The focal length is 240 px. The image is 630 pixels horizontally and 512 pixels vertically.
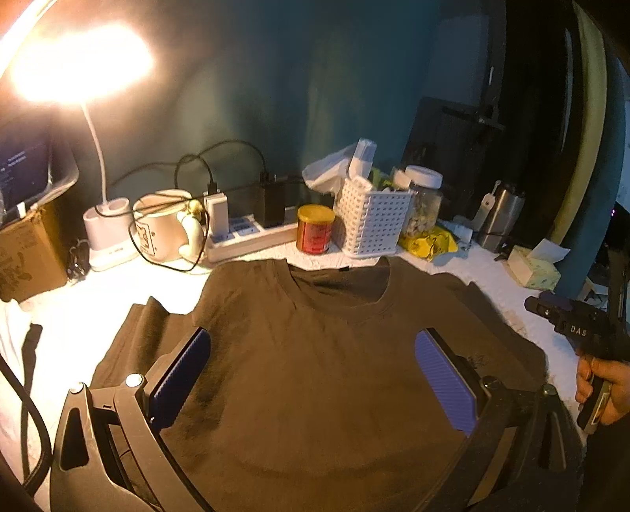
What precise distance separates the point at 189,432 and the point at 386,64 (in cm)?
48.9

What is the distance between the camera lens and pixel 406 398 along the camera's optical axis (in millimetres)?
208

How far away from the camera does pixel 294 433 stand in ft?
0.581

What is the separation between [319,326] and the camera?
0.908 feet

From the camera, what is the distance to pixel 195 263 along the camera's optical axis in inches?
13.11

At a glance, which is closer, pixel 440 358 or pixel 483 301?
pixel 440 358

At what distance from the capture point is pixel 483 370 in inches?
8.77

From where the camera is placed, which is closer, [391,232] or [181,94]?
[181,94]

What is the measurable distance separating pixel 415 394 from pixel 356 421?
72mm

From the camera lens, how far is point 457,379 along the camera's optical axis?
0.217 feet

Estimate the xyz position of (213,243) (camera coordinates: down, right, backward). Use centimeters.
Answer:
(-2.6, -14.9, -33.7)

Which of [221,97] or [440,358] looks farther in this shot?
[221,97]

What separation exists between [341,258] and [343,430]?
0.263 metres

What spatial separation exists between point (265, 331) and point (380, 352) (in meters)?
0.133

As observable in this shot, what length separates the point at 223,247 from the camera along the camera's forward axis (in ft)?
1.130

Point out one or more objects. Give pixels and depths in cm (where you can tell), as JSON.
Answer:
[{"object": "shirt", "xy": [315, 374], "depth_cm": 22.9}, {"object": "handle", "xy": [579, 330]}]

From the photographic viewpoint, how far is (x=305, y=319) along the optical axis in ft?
0.927

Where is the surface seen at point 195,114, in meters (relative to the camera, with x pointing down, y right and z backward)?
(-0.203, -0.164, -0.261)
